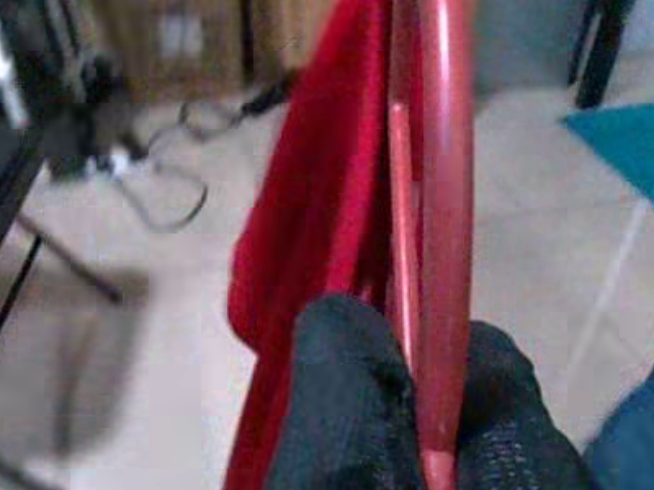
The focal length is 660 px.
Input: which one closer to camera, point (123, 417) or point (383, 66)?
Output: point (383, 66)
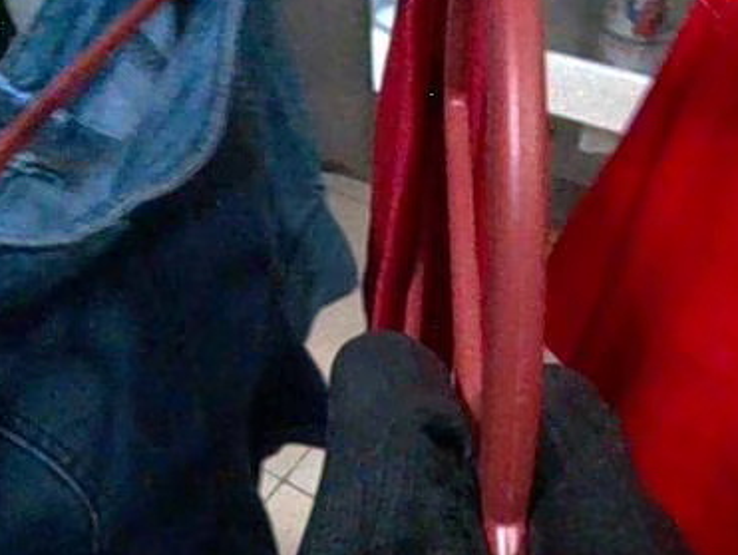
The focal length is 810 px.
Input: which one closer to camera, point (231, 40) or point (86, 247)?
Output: point (86, 247)
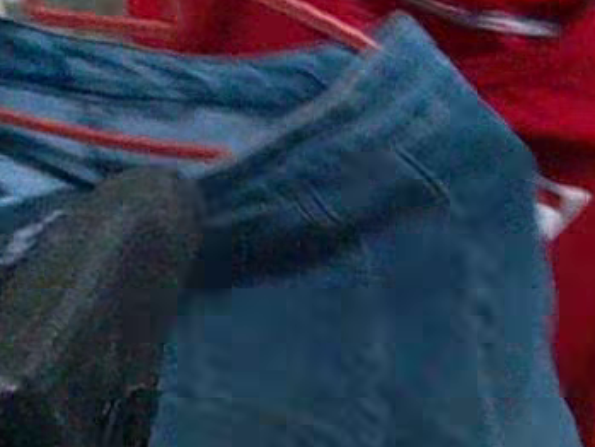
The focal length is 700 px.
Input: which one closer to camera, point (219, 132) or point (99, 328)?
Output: point (99, 328)
